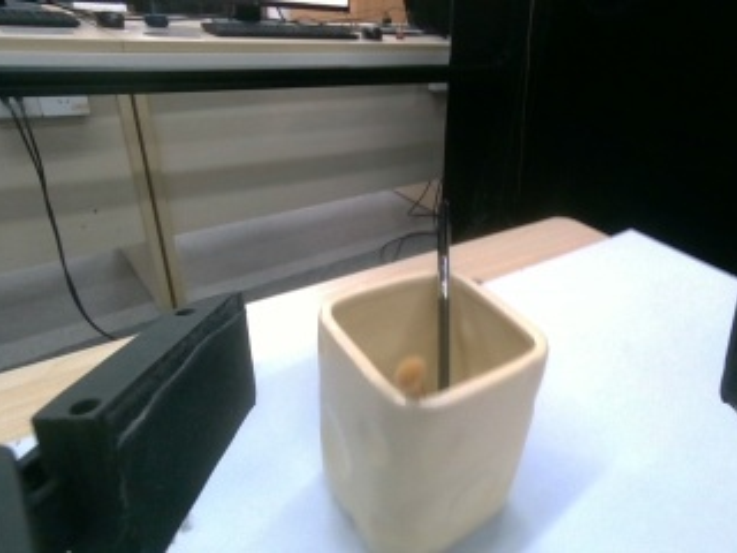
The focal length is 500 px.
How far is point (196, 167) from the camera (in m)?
1.317
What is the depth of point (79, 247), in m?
1.191
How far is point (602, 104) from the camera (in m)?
1.251
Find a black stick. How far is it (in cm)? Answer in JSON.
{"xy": [443, 286], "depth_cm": 25.3}
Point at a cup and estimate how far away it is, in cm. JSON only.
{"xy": [429, 450], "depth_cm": 18.6}
